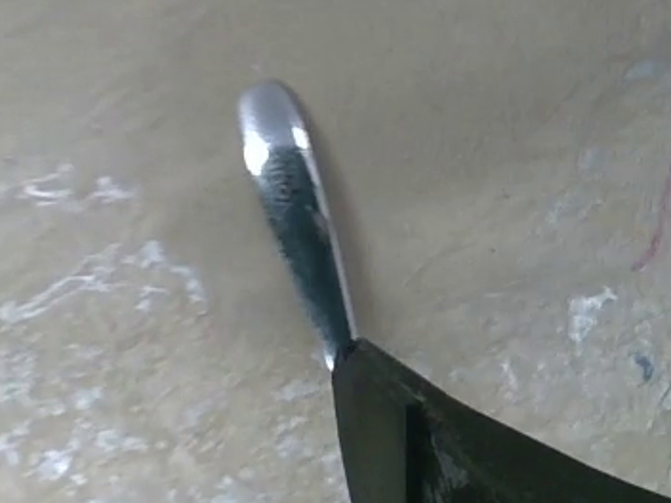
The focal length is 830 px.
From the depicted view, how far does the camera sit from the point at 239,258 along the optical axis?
19.5 centimetres

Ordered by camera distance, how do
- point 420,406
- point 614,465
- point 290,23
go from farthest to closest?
point 614,465 → point 290,23 → point 420,406

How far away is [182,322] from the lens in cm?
20.0

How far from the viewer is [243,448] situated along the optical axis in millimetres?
209

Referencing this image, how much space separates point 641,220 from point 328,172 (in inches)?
2.60

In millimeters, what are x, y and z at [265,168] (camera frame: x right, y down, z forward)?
(-16, -19, 188)

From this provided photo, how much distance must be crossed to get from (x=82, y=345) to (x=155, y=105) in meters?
0.06

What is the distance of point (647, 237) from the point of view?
0.19 meters

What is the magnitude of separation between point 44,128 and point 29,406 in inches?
2.93

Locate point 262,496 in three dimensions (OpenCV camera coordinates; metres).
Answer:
(-0.019, 0.063, 0.212)

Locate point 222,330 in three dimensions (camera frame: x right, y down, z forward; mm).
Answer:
(-28, 19, 200)

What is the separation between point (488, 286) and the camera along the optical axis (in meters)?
0.20

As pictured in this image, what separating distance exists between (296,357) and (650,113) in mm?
92

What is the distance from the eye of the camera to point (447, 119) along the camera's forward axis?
0.607 feet

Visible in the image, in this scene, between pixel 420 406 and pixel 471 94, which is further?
pixel 471 94

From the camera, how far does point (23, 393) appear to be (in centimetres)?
20.8

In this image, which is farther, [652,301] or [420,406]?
[652,301]

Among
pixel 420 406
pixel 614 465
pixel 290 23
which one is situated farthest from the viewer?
pixel 614 465

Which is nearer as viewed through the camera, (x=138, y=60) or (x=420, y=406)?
(x=420, y=406)

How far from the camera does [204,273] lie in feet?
0.65

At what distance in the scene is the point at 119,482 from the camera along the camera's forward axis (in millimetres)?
213

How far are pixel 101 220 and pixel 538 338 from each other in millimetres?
104

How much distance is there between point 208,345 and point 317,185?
4.8 centimetres
